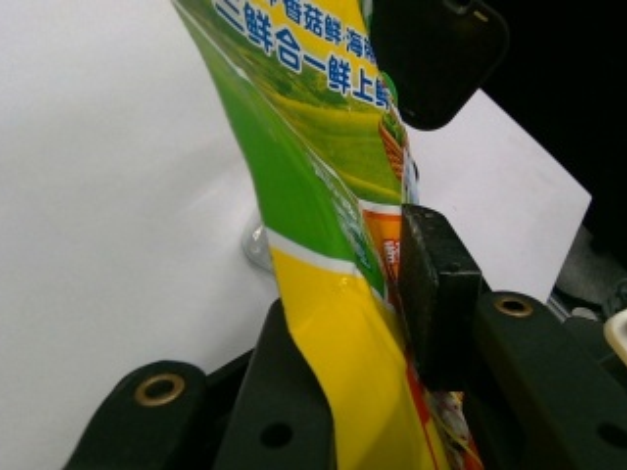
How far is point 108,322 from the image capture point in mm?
228

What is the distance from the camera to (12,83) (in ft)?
0.880

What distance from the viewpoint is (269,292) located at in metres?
0.268

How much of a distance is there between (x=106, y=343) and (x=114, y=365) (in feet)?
0.039

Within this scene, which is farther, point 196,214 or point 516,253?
point 516,253

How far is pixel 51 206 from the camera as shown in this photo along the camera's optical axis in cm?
24.4

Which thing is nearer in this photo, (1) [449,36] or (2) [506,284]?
(1) [449,36]

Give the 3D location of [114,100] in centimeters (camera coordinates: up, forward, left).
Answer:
(8.9, 28.9, 13.1)

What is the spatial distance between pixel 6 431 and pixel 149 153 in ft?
0.546

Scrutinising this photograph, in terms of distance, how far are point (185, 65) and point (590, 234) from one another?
1439 millimetres

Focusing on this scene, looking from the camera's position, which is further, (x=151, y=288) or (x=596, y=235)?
(x=596, y=235)

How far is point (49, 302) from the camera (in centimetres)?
22.2

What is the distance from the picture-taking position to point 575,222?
42.2 cm

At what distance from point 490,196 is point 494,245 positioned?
0.053 m

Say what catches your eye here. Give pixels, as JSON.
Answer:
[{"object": "pouch", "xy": [314, 194]}]

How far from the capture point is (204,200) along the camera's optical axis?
28.0 centimetres

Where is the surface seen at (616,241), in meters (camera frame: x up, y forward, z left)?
(-0.022, 1.293, -0.967)

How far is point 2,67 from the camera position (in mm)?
270
